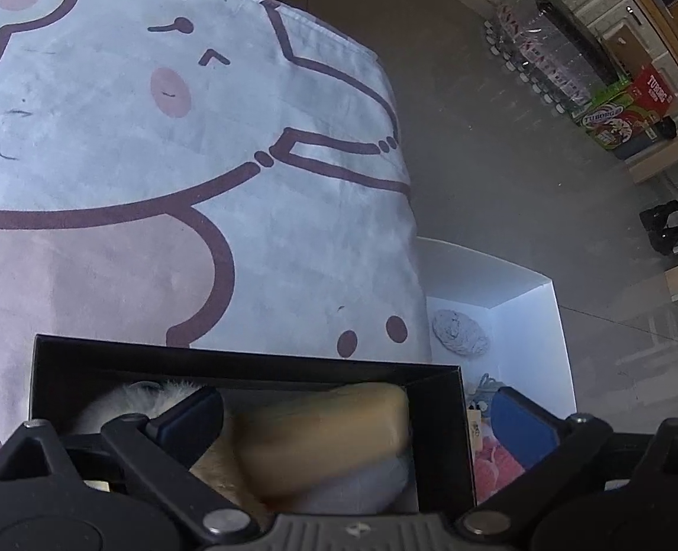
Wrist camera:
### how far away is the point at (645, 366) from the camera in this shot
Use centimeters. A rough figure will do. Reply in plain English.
The estimated depth of the point at (645, 366) from the camera is 97 cm.

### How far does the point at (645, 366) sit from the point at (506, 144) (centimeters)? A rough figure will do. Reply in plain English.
The point at (506, 144) and the point at (645, 366) are 71 cm apart.

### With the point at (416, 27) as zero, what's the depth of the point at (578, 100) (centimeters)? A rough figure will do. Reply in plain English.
Relative to the point at (416, 27), the point at (578, 100) is further back by 27 cm.

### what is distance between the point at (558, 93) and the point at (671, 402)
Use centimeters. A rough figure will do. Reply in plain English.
The 3D distance between the point at (558, 93) and the point at (671, 402) comes to 103 cm.

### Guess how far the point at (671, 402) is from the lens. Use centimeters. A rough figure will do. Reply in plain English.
Looking through the camera, the point at (671, 402) is about 103 cm away.

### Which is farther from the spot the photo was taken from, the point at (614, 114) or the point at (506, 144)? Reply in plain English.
Comparing the point at (506, 144) and the point at (614, 114), the more distant object is the point at (614, 114).

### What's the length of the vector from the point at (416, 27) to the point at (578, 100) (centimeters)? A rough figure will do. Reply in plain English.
Measured in 3D, the distance from the point at (416, 27) to the point at (578, 100) is 64 cm.

